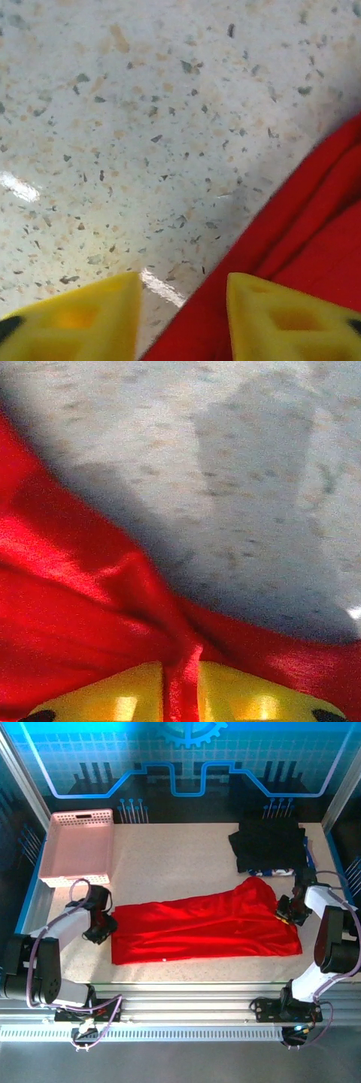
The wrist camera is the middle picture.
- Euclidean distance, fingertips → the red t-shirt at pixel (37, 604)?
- 46 mm.
